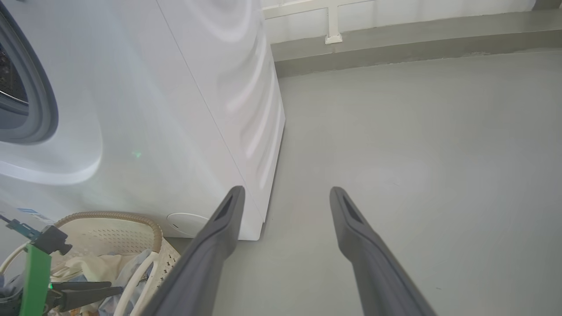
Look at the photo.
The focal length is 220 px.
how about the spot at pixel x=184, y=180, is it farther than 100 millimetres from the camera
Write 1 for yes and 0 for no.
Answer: 1
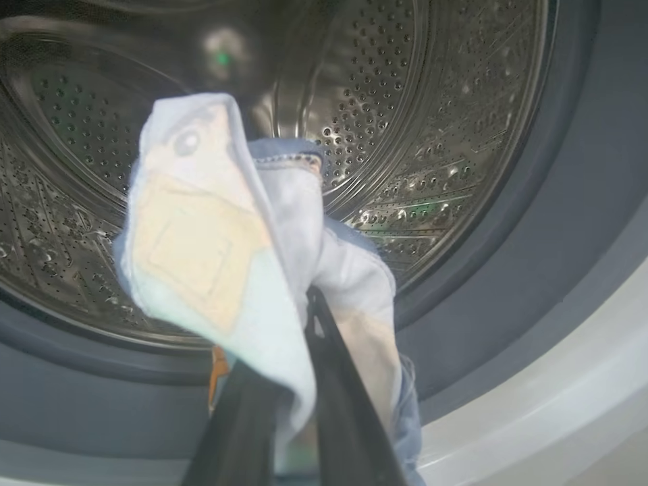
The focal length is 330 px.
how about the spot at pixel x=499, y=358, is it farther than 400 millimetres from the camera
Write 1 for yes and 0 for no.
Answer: 0
